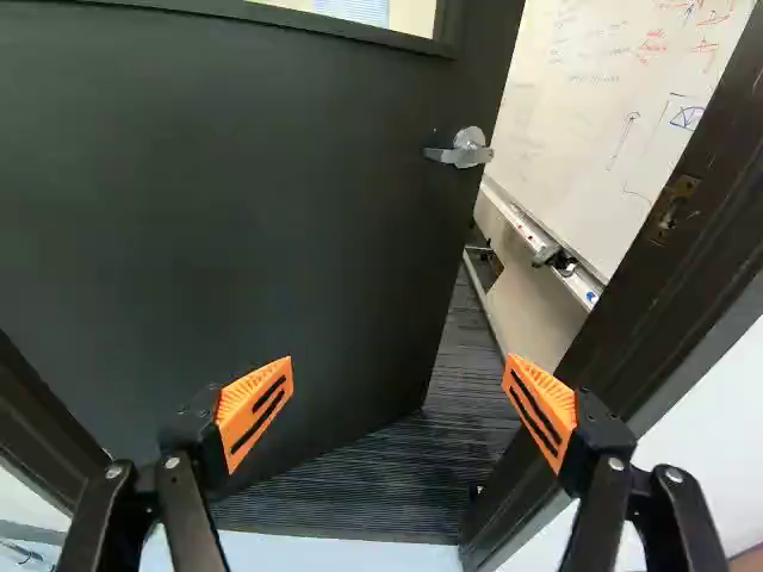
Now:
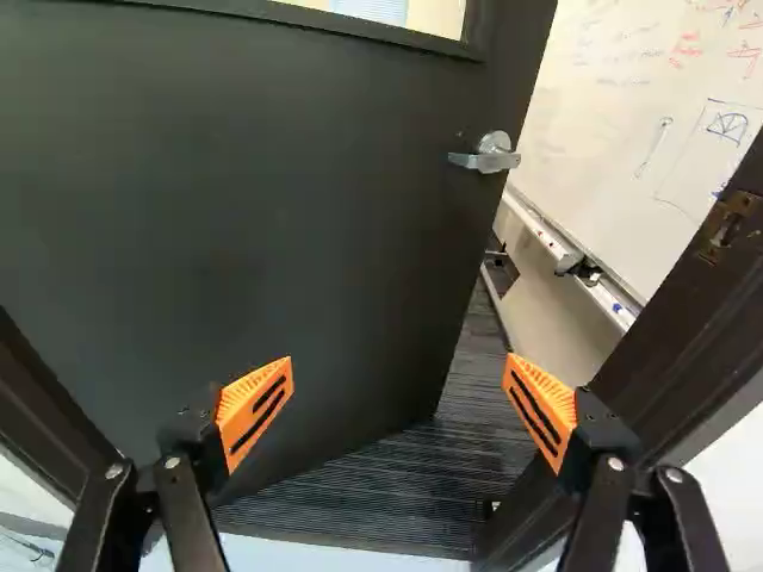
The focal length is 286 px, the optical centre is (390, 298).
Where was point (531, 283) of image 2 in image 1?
[513, 276]
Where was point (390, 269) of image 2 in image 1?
[372, 263]
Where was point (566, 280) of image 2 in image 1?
[544, 271]
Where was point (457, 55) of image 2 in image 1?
[430, 53]
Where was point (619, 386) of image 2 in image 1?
[584, 364]
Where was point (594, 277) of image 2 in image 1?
[570, 267]
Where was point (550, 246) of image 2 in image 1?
[529, 238]
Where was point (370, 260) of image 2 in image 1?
[351, 253]
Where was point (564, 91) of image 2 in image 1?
[541, 88]
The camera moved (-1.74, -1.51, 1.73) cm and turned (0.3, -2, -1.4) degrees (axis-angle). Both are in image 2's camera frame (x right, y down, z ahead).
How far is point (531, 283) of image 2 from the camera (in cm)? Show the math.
In image 1: (513, 276)
Lens distortion: small
Without the rotation = (513, 276) rotated by (-0.3, 2, 1.4) degrees = (525, 280)
Shift in x = 525 - 531 = -6 px, too small to triangulate
Depth by eye: about 151.7 cm
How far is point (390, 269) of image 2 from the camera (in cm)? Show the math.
In image 1: (372, 263)
Lens distortion: small
Without the rotation = (372, 263) rotated by (-0.3, 2, 1.4) degrees = (383, 264)
Shift in x = 383 - 390 = -7 px, too small to triangulate
Depth by eye: about 65.3 cm
